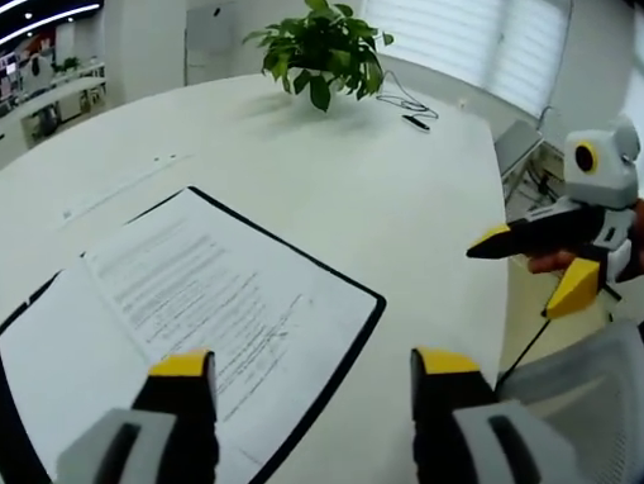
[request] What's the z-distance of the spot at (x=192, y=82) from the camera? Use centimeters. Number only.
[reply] 285.6
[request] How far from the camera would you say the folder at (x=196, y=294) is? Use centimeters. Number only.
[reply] 23.2
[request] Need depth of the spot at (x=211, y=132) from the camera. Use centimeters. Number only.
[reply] 52.6
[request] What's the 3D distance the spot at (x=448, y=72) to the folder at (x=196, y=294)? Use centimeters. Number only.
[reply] 231.5
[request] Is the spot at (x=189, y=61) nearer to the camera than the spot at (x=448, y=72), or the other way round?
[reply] spot at (x=448, y=72)
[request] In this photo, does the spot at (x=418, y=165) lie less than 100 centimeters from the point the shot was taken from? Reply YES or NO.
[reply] YES
